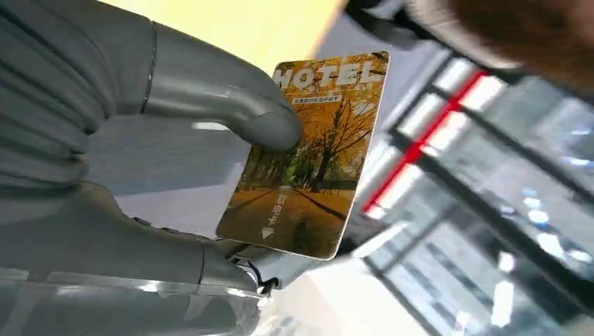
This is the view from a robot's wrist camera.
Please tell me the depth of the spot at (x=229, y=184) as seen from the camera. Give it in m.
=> 2.225
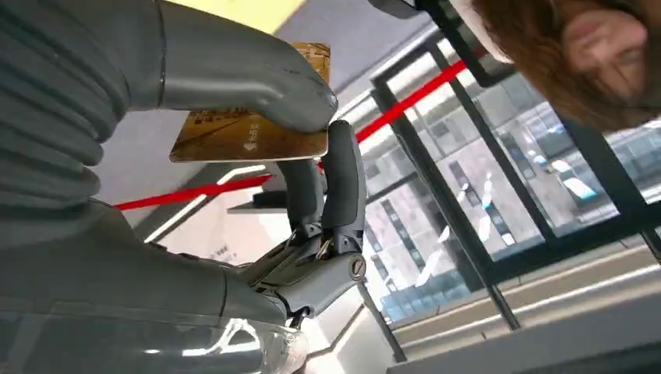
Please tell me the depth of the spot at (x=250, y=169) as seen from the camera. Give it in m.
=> 3.407
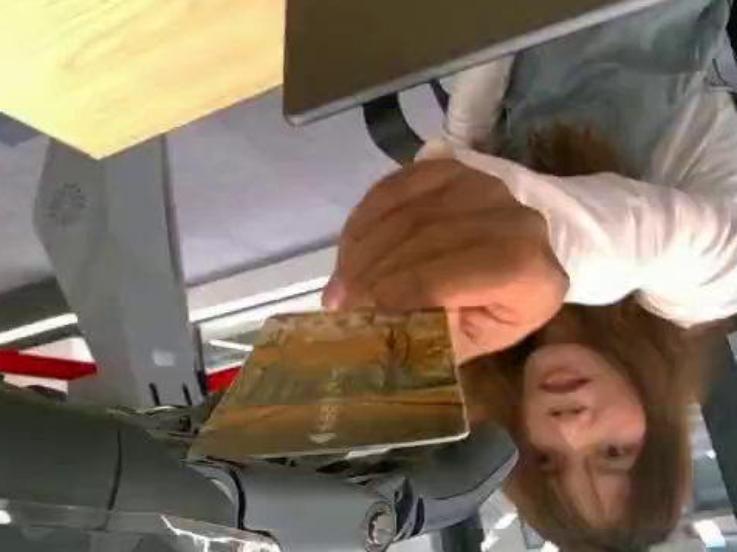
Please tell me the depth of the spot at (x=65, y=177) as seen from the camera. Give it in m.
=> 1.365
